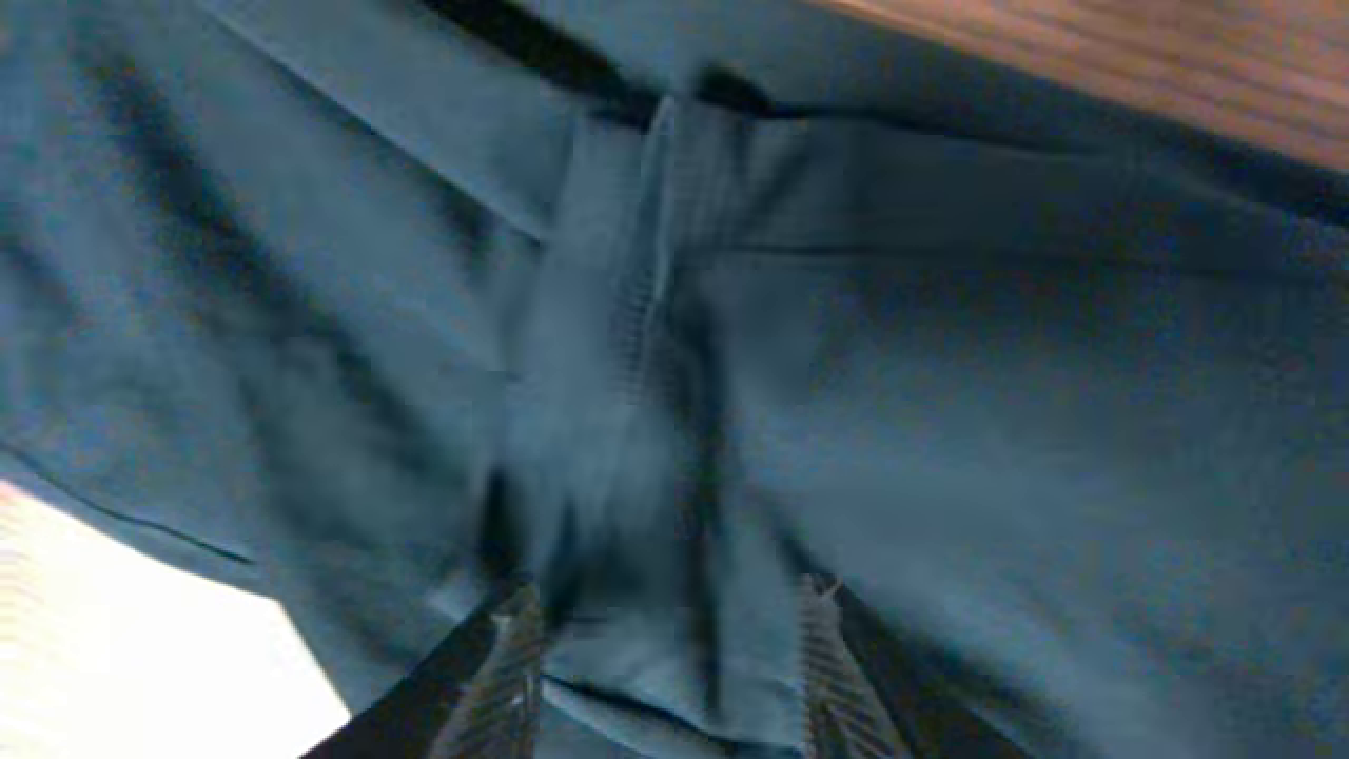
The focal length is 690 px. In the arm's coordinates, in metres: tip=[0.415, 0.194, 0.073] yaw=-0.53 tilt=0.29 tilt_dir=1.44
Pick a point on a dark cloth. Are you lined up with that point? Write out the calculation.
Dark cloth: pixel (631, 380)
Going straight down, the gripper lands at: (704, 476)
Error right in the picture ≈ -0.017 m
Error up in the picture ≈ 0.023 m
Picture right, in the arm's axes = (cos(yaw), sin(yaw)) = (cos(-0.53), sin(-0.53)) = (0.863, -0.506)
Picture up, in the arm's axes = (-sin(yaw), cos(yaw)) = (0.506, 0.863)
Move = error right × picture right + error up × picture up = -0.017 × (0.863, -0.506) + 0.023 × (0.506, 0.863) = (-0.003, 0.028) m
Target = tip + move = (0.415, 0.194) + (-0.003, 0.028) = (0.412, 0.222) m
Length of the move = √((-0.003)² + 0.028²) = 0.028 m
Lined up (within 0.02 m)? 0.028 ≥ 0.02, so no
